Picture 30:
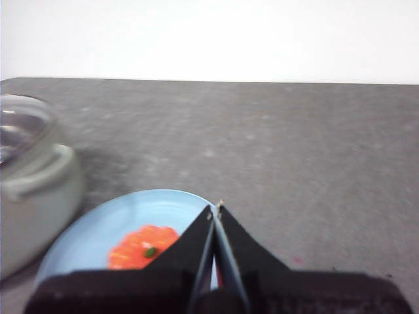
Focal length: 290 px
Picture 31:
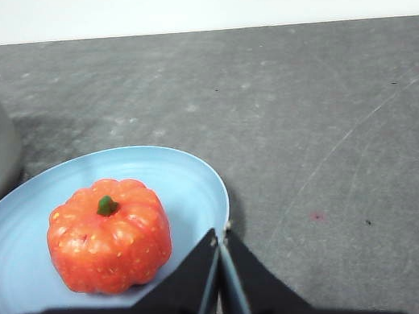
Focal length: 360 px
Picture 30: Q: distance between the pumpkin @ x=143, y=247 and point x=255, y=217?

Approx. 15.4 cm.

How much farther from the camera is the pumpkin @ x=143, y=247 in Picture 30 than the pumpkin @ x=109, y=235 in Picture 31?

5.7 cm.

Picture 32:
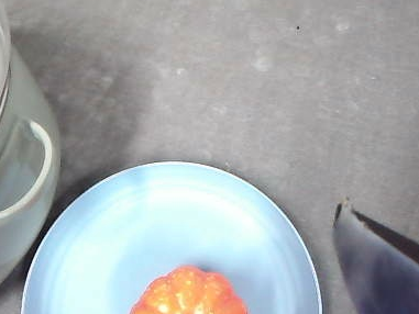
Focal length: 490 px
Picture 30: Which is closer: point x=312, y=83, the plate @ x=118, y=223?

The plate @ x=118, y=223.

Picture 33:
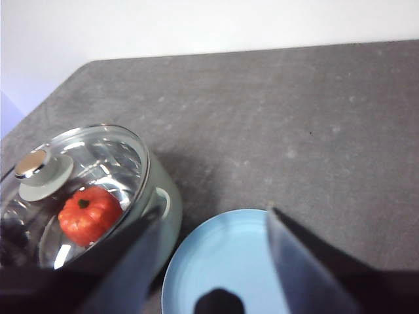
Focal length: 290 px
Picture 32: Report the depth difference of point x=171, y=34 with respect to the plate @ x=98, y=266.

Approx. 11.1 cm.

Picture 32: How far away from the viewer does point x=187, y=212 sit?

Approx. 39.0 cm.

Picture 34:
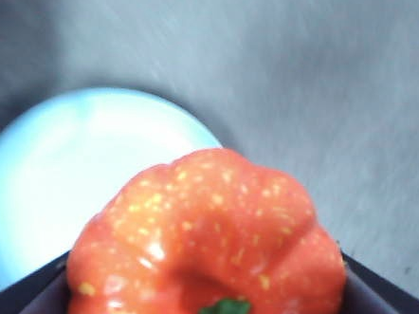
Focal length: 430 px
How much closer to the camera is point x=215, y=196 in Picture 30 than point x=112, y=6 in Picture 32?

8.7 cm.

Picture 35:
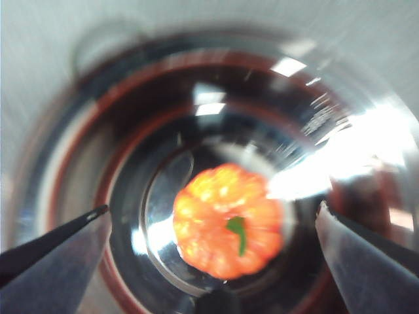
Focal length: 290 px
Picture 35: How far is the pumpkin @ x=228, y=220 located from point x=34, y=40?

Approx. 31.2 cm.

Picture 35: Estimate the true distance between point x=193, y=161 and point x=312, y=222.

Approx. 11.6 cm.

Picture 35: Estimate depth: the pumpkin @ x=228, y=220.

Approx. 18.8 cm.

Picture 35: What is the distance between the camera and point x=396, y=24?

Approx. 35.4 cm.

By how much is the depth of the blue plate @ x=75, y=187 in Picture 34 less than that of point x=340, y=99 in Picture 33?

21.5 cm.

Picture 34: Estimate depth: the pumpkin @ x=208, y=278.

Approx. 10.2 cm.

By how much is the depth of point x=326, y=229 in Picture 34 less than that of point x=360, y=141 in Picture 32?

5.7 cm.

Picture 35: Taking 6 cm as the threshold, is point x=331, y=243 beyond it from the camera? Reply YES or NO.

YES.

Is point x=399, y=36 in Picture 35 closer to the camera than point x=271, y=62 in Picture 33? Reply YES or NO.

YES.

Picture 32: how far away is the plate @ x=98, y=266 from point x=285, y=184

Approx. 15.9 cm.

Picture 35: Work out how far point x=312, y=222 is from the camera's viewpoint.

Approx. 25.0 cm.

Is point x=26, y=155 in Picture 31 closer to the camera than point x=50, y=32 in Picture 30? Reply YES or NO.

YES.

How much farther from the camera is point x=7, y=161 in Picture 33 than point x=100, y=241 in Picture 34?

61.8 cm.

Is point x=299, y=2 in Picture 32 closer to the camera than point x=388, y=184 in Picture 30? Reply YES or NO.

NO.

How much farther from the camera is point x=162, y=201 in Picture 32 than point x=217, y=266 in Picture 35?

20.5 cm.

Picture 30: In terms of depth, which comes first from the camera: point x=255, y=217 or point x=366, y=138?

Point x=255, y=217.

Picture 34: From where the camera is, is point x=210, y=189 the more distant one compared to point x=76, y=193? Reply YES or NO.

NO.

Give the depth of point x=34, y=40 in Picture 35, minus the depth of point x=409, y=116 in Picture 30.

-21.9 cm.

